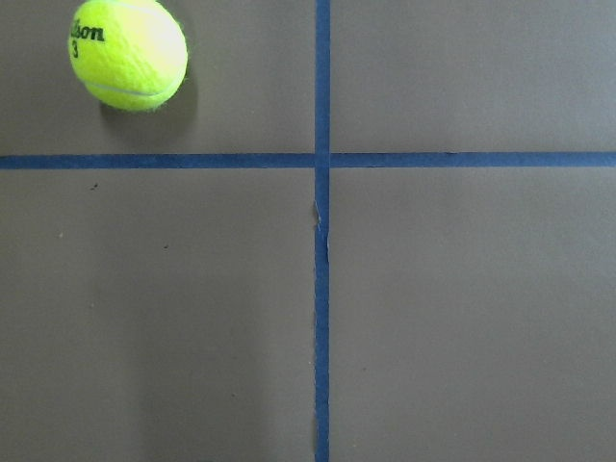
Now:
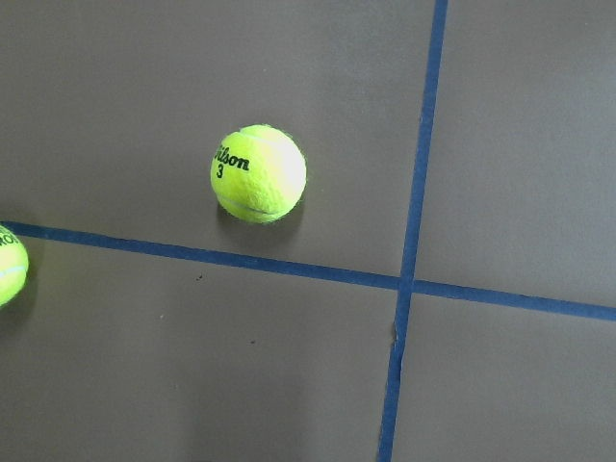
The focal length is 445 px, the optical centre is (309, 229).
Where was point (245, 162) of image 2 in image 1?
[99, 31]
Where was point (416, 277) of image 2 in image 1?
[332, 150]
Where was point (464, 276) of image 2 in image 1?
[384, 142]
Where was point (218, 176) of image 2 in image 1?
[75, 56]
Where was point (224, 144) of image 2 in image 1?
[76, 17]
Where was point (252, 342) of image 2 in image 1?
[165, 247]
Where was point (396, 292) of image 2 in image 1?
[312, 170]
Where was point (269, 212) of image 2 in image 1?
[144, 92]
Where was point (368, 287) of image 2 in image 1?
[281, 169]
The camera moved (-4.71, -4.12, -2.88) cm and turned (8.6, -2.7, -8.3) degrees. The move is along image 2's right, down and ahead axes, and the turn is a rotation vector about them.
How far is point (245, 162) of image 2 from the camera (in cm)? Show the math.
Match in image 1: (99, 31)
Lens distortion: small
With the camera's turn undone = (99, 31) rotated by (-8.6, 2.7, 8.3) degrees = (159, 85)
Parallax in x = 159 - 245 = -86 px
Pixels from centre = 159 - 309 = -150 px
Depth = (focal length × move right - pixels from centre × move ahead) / parallax = (445 × (-4.71) - (-150) × (-2.88)) / (-86) = (-2095.95 - 432) / (-86) = -2527.95 / (-86) = 29.4 cm
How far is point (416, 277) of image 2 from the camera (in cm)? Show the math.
Match in image 1: (332, 150)
Lens distortion: small
With the camera's turn undone = (332, 150) rotated by (-8.6, 2.7, 8.3) degrees = (359, 223)
Parallax in x = 359 - 416 = -57 px
Pixels from centre = 359 - 309 = 50 px
Depth = (focal length × move right - pixels from centre × move ahead) / parallax = (445 × (-4.71) - 50 × (-2.88)) / (-57) = (-2095.95 - (-144)) / (-57) = -1951.95 / (-57) = 34.2 cm
